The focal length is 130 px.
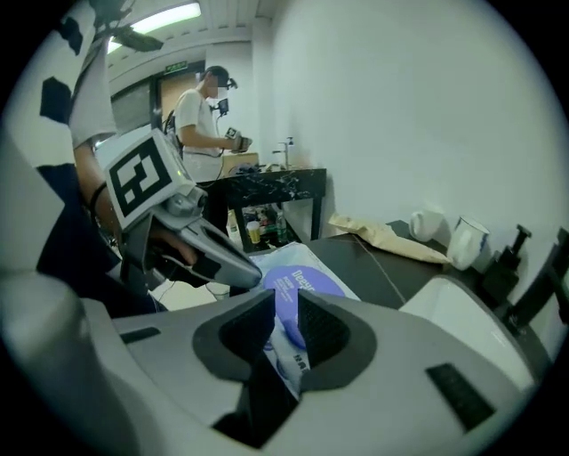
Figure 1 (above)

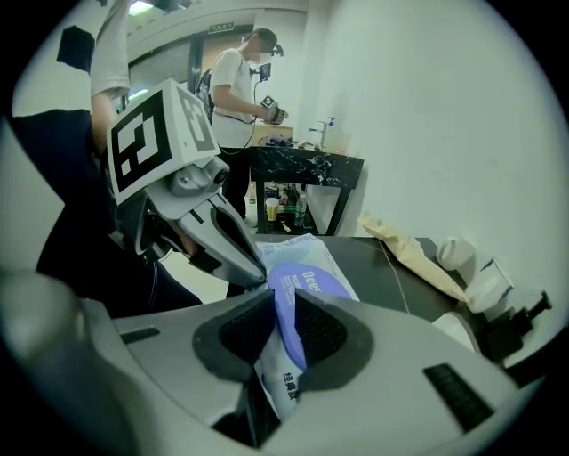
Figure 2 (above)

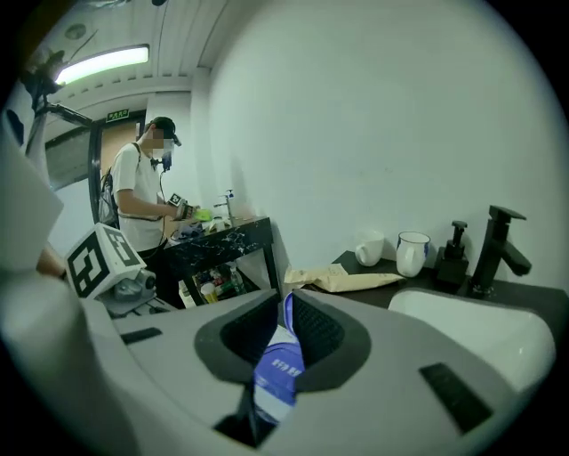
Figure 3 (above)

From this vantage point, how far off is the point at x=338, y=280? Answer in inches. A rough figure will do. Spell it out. Ten inches.
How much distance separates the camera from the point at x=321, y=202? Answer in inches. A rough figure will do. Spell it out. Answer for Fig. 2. Forty-one inches.
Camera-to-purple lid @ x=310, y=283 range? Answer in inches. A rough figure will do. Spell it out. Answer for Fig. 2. Five inches.
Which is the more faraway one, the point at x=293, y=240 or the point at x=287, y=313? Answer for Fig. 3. The point at x=293, y=240.
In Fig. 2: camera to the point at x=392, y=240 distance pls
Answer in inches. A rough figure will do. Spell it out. Eight inches.
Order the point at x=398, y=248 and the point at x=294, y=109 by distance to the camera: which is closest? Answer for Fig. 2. The point at x=398, y=248.
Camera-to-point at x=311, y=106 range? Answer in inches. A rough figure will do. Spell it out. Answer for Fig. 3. Fifteen inches.
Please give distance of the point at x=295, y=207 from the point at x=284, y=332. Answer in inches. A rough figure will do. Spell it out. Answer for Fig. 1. Forty-three inches.
